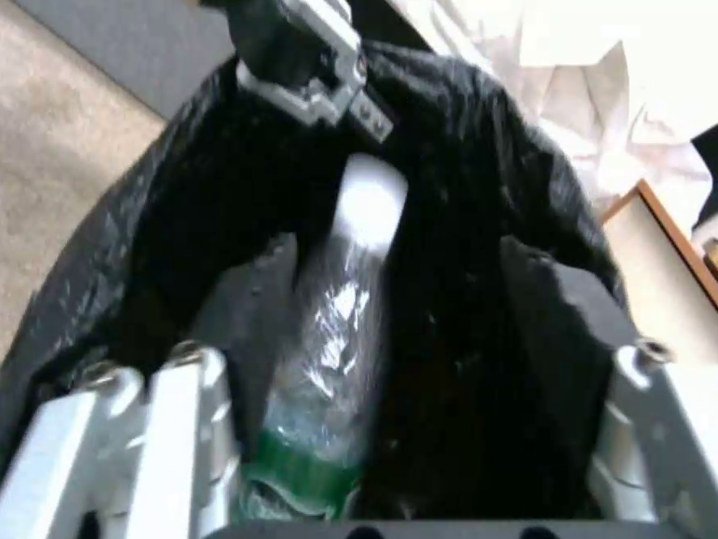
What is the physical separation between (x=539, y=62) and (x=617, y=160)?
32.6 cm

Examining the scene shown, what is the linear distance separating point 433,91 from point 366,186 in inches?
2.04

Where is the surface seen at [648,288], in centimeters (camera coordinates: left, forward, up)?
(-43.8, 57.9, -2.2)

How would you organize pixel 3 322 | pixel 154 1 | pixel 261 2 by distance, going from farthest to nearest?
pixel 154 1
pixel 3 322
pixel 261 2

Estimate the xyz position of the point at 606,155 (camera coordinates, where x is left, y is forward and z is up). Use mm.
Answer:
(-376, 582, 130)

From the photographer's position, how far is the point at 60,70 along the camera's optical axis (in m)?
0.560

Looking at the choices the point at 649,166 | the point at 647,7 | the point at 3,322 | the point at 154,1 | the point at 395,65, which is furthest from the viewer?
the point at 649,166

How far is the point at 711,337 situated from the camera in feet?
1.627

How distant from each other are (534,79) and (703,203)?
557mm

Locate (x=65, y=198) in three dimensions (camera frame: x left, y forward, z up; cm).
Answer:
(36.1, 48.9, 6.6)

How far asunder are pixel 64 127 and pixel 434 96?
545 millimetres

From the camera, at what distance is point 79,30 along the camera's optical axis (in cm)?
56.0

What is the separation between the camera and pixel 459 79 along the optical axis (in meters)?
0.209

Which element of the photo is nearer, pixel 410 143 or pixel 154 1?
pixel 410 143

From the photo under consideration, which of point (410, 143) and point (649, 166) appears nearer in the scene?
point (410, 143)

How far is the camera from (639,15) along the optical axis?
45.9 centimetres

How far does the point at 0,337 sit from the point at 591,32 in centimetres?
69.6

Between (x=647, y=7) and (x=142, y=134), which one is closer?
(x=647, y=7)

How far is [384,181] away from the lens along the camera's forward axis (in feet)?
0.699

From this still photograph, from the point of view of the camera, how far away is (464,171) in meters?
0.222

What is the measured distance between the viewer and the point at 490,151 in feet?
0.691

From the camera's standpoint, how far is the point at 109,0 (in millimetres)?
540

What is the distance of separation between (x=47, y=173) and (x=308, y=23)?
486mm
